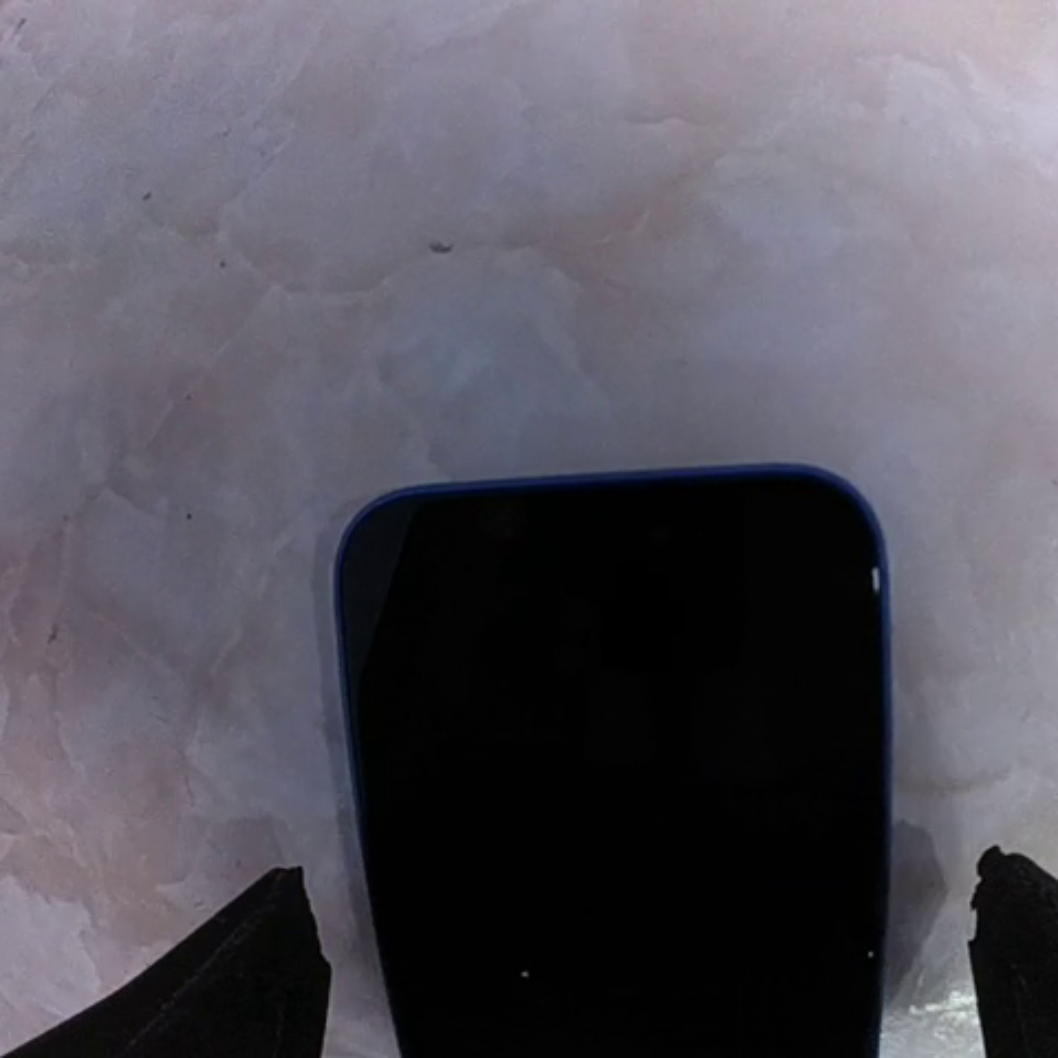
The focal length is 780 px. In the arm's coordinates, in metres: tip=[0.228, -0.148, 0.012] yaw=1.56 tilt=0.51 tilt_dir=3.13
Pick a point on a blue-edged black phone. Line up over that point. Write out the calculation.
Blue-edged black phone: pixel (618, 772)
Spot straight below the gripper: (646, 894)
Error right in the picture ≈ -0.003 m
Error up in the picture ≈ 0.019 m
Picture right, in the arm's axes = (cos(yaw), sin(yaw)) = (cos(1.56), sin(1.56)) = (0.011, 1.000)
Picture up, in the arm's axes = (-sin(yaw), cos(yaw)) = (-1.000, 0.011)
Move = error right * picture right + error up * picture up = -0.003 * (0.011, 1.000) + 0.019 * (-1.000, 0.011) = (-0.019, -0.003) m
Target = tip + move = (0.228, -0.148) + (-0.019, -0.003) = (0.209, -0.151) m
Length of the move = sqrt((-0.019)^2 + (-0.003)^2) = 0.019 m
Already lined up (within 0.02 m)? 0.019 < 0.02, so yes
